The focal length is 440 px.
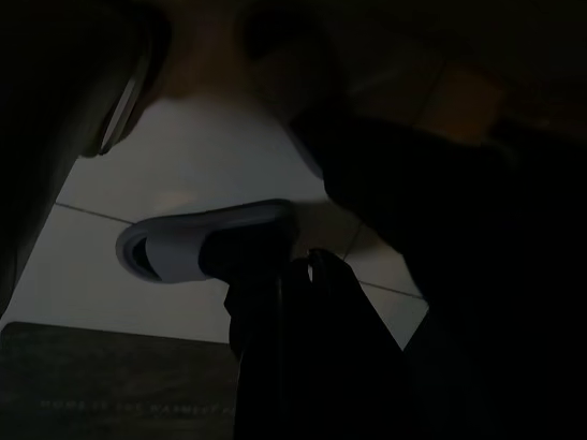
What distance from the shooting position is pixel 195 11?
476 mm

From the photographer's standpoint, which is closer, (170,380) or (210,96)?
(210,96)

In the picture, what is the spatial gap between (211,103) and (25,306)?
41.8 centimetres

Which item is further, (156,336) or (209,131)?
(156,336)

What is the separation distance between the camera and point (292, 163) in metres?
0.597

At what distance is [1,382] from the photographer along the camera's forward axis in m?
0.708

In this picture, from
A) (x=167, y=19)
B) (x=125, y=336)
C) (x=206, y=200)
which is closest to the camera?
(x=167, y=19)

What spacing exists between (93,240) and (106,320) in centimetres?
16.1

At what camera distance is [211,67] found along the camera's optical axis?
0.511 metres

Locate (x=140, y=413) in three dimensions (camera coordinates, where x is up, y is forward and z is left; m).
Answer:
(-0.372, 0.838, 0.296)

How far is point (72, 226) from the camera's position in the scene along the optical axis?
57.9 cm

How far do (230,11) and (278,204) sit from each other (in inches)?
10.47

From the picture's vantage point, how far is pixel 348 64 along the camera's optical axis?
0.553 meters

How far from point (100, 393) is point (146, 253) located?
1.154 ft

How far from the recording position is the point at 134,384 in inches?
31.58

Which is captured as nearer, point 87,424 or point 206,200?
point 206,200

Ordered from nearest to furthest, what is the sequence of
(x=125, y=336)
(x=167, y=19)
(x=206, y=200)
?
(x=167, y=19) < (x=206, y=200) < (x=125, y=336)

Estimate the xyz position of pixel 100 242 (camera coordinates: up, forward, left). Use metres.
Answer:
(-0.030, 0.602, 0.272)

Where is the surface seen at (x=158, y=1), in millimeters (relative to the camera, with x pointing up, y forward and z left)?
(240, 461, 148)

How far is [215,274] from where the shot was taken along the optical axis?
58.5cm

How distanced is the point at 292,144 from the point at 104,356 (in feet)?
1.638

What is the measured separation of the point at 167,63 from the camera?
49.7cm

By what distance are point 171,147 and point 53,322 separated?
13.99 inches
